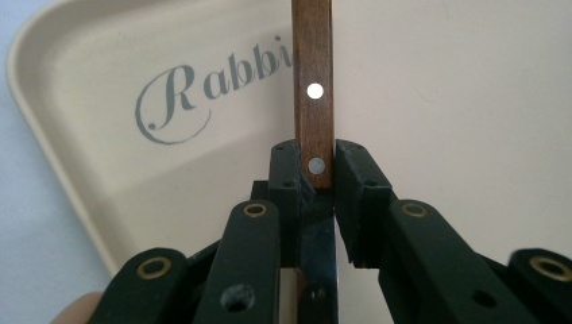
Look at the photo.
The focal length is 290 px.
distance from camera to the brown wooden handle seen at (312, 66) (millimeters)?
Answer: ~99 millimeters
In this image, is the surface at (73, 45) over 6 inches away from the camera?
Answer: nope
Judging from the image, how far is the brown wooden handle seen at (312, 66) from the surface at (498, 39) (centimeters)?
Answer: ~16.7 centimeters
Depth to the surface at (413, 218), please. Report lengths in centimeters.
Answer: ~7.0 centimeters
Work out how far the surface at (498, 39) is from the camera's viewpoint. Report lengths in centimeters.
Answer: ~19.1 centimeters
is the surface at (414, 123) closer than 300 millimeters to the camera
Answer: yep
